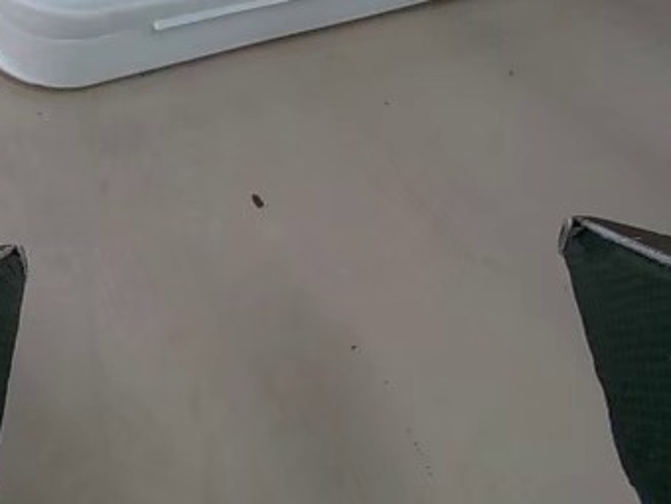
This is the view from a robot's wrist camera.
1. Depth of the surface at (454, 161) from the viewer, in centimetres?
20.4
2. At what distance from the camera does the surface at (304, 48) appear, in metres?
0.209
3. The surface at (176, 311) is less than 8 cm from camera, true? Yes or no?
No.
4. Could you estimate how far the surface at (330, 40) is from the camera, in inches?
8.5
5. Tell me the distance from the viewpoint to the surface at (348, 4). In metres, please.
0.213
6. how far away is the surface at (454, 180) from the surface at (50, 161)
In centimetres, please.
9.8
